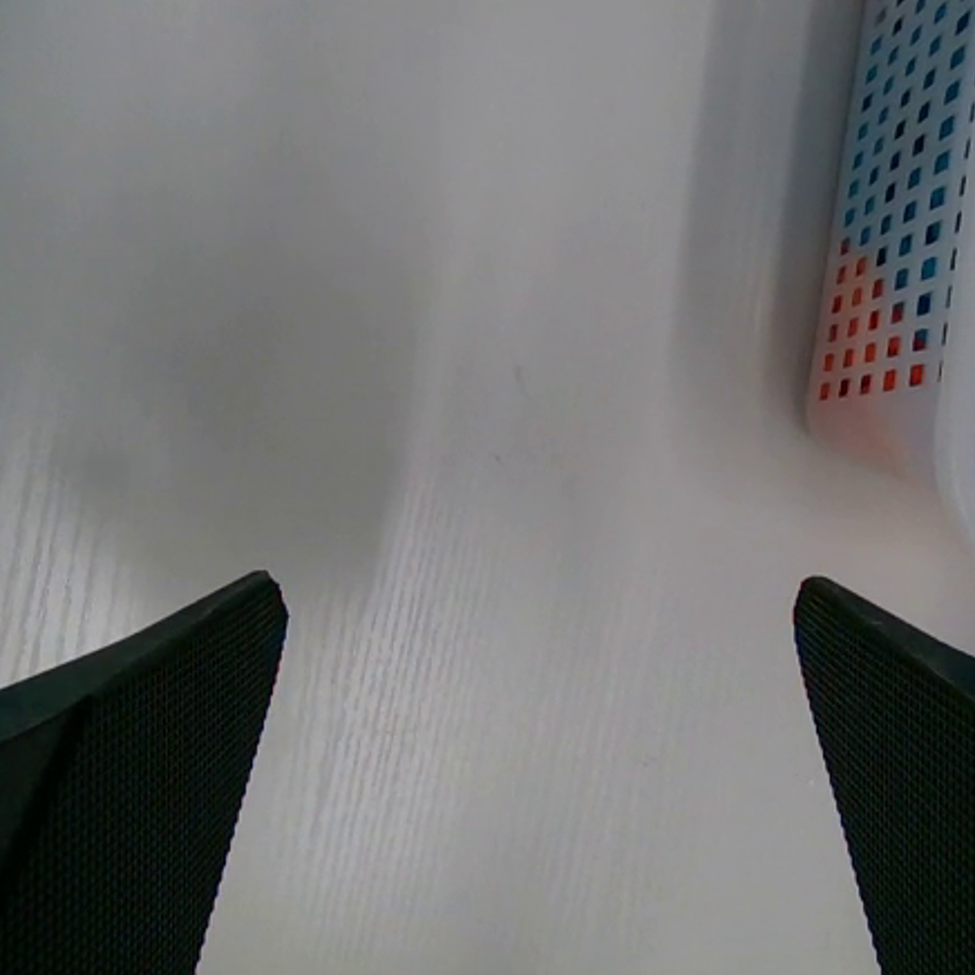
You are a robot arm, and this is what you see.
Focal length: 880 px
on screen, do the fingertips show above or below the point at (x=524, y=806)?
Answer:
above
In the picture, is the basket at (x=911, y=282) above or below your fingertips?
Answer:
above
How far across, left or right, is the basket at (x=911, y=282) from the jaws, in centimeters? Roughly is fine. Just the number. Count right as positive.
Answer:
11
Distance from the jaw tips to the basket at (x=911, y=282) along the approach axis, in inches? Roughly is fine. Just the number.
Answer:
5
